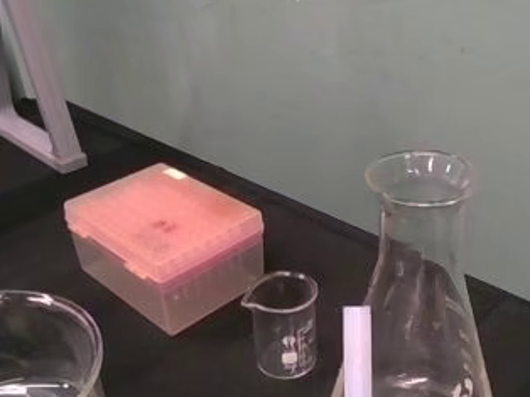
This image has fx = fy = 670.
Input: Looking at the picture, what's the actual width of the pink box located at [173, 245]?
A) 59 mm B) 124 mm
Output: B)
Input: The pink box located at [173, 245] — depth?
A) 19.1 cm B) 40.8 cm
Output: B)
